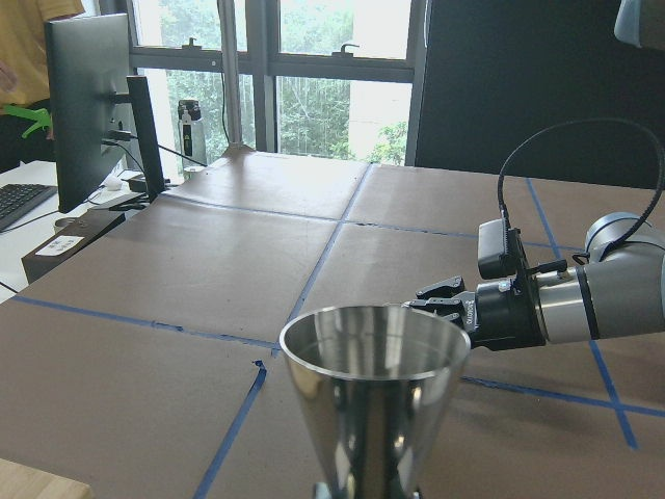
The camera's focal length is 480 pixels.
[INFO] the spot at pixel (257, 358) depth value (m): 0.592
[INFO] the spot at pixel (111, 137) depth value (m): 1.052
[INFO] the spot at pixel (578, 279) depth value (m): 0.476
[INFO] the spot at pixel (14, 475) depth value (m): 0.417
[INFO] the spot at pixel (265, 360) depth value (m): 0.588
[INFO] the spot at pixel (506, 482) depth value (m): 0.447
